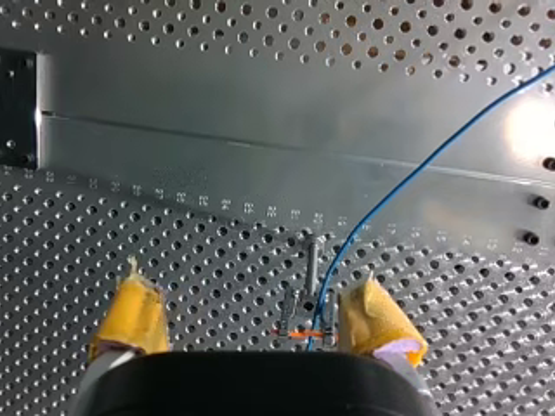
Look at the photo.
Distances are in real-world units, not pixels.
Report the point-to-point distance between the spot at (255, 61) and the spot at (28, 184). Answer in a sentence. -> The distance is about 23.0 centimetres.
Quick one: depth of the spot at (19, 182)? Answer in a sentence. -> I'd estimate 45.8 centimetres.
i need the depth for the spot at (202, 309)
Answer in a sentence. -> That's 47.3 centimetres.
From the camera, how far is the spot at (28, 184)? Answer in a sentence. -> The depth is 45.8 centimetres.
